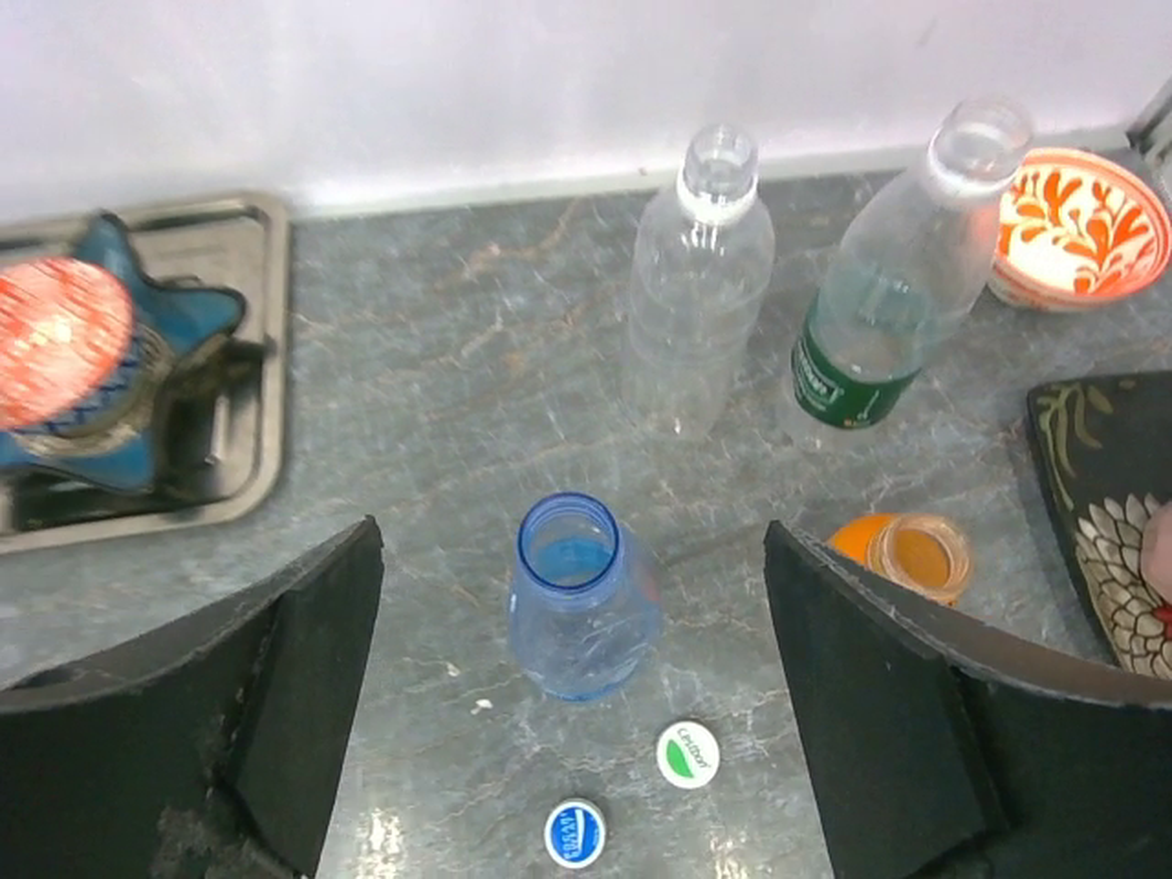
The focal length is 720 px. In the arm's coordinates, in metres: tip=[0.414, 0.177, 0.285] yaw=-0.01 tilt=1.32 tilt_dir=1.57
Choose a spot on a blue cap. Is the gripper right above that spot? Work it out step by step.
Blue cap: pixel (575, 824)
Where the gripper would land: (607, 695)
Offset right in the picture ≈ -0.016 m
Offset up in the picture ≈ -0.062 m
Picture right, in the arm's axes = (cos(yaw), sin(yaw)) = (cos(-0.01), sin(-0.01)) = (1.000, -0.010)
Picture up, in the arm's axes = (-sin(yaw), cos(yaw)) = (0.010, 1.000)
Move = offset right * picture right + offset up * picture up = -0.016 * (1.000, -0.010) + (-0.062) * (0.010, 1.000) = (-0.017, -0.062) m
Target = tip + move = (0.414, 0.177) + (-0.017, -0.062) = (0.397, 0.115) m
Distance to move = sqrt((-0.017)^2 + (-0.062)^2) = 0.064 m
Lined up (within 0.02 m)? 0.064 >= 0.02, so no
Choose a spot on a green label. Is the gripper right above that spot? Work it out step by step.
Green label: pixel (845, 401)
Where the gripper would land: (607, 695)
Offset right in the picture ≈ 0.127 m
Offset up in the picture ≈ 0.128 m
Picture right, in the arm's axes = (cos(yaw), sin(yaw)) = (cos(-0.01), sin(-0.01)) = (1.000, -0.010)
Picture up, in the arm's axes = (-sin(yaw), cos(yaw)) = (0.010, 1.000)
Move = offset right * picture right + offset up * picture up = 0.127 * (1.000, -0.010) + 0.128 * (0.010, 1.000) = (0.128, 0.127) m
Target = tip + move = (0.414, 0.177) + (0.128, 0.127) = (0.542, 0.304) m
Distance to move = sqrt(0.128^2 + 0.127^2) = 0.180 m
Lined up (within 0.02 m)? 0.180 >= 0.02, so no
